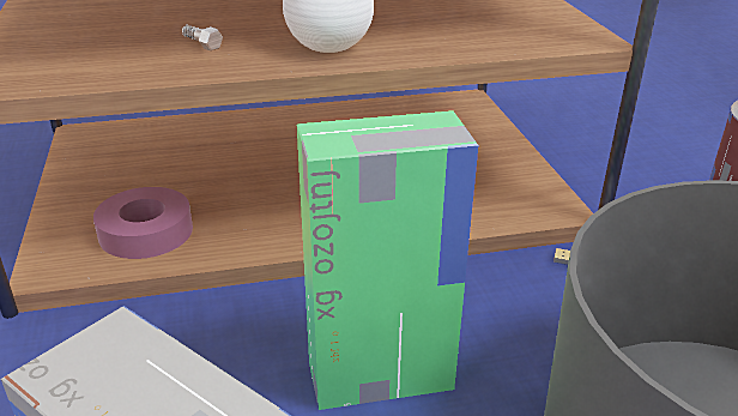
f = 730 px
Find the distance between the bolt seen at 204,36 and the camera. It's about 47.0 cm away.
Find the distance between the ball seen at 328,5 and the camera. It's about 43.5 cm away.
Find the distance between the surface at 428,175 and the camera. It's about 34.2 cm away.
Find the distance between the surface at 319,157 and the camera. It's about 32.7 cm away.
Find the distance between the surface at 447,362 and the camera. It's about 40.9 cm away.
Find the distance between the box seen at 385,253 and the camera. It's about 36.1 cm away.
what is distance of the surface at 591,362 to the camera About 30.3 cm from the camera.
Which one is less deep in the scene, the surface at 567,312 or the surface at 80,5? The surface at 567,312 is closer to the camera.
